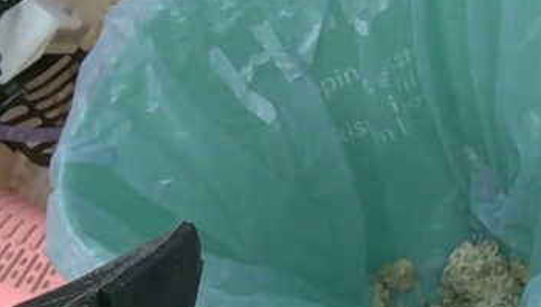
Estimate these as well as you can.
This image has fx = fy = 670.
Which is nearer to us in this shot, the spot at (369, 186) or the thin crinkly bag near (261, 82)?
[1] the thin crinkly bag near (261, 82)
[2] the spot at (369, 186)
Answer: [1] the thin crinkly bag near (261, 82)
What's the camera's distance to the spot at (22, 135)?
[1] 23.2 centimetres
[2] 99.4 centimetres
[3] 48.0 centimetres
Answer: [3] 48.0 centimetres
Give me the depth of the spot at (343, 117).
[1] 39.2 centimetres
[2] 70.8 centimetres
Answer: [1] 39.2 centimetres
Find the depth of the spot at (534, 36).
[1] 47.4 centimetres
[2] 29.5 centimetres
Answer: [2] 29.5 centimetres
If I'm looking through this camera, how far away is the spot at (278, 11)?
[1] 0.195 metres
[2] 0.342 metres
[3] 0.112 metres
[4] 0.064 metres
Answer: [2] 0.342 metres
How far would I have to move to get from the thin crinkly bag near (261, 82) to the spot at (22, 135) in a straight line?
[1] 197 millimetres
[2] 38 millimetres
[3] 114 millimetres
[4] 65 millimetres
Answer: [1] 197 millimetres
